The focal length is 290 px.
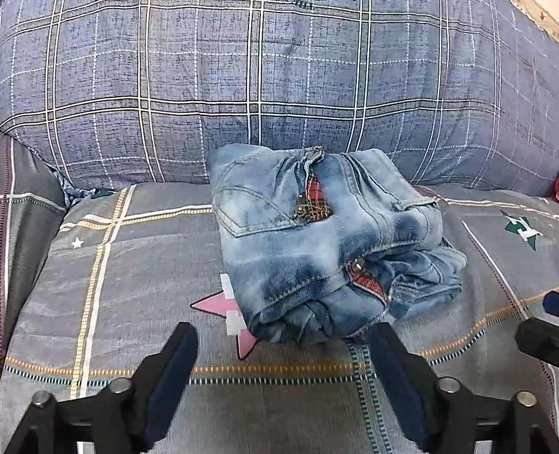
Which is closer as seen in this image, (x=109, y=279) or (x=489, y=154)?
(x=109, y=279)

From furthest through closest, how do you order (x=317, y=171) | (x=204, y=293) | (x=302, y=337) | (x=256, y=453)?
(x=317, y=171)
(x=204, y=293)
(x=302, y=337)
(x=256, y=453)

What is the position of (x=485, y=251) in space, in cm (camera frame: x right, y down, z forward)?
(27.5, 2.7, 32.5)

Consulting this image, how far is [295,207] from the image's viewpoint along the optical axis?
26.1 centimetres

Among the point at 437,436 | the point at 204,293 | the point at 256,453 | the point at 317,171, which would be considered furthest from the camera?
the point at 317,171

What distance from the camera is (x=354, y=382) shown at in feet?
0.66

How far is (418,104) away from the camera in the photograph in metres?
0.41

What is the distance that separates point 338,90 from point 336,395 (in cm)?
38.1

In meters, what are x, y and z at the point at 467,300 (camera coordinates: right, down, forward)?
(0.198, 0.074, 0.259)

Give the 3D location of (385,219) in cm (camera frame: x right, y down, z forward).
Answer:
(8.1, -0.6, 21.8)

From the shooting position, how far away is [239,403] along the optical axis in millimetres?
188

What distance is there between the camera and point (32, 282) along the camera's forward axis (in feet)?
0.82

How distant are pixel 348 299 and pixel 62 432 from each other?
0.19 m

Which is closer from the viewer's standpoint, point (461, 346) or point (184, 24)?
point (461, 346)

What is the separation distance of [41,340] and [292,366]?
25.1 centimetres

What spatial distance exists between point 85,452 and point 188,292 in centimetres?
18.0

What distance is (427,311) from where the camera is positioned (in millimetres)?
250

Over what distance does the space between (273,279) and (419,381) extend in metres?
0.14

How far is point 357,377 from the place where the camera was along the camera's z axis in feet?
0.67

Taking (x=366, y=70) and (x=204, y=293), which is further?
(x=366, y=70)

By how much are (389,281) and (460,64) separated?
43.5cm

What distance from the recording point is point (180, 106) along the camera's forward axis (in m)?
0.36

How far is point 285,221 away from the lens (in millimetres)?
250
